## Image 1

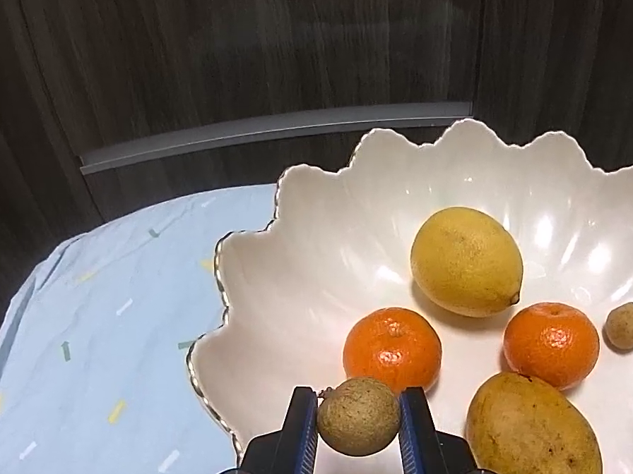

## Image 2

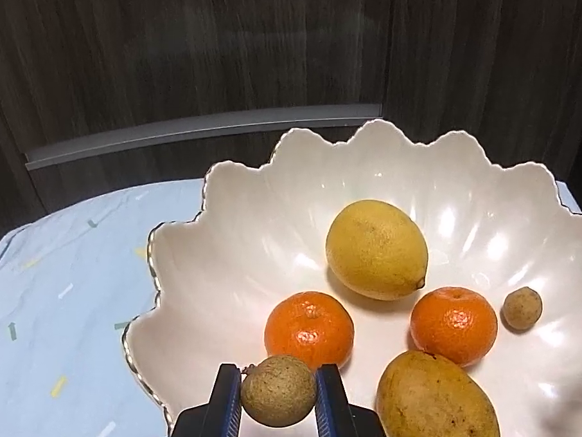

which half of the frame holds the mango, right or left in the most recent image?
right
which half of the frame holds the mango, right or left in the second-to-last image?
right
